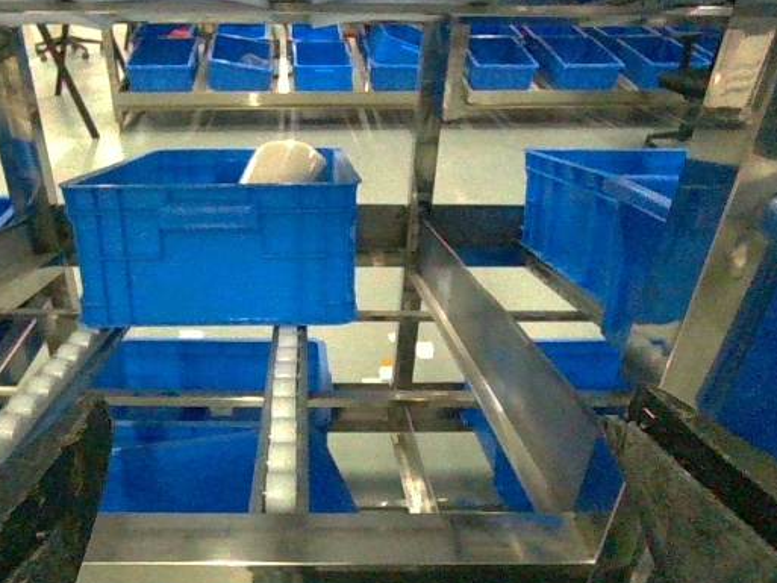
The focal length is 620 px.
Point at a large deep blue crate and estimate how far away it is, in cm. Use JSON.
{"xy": [184, 244], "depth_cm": 65.6}
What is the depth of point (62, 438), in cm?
8.4
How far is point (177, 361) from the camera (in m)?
1.240
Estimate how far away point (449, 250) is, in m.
0.841
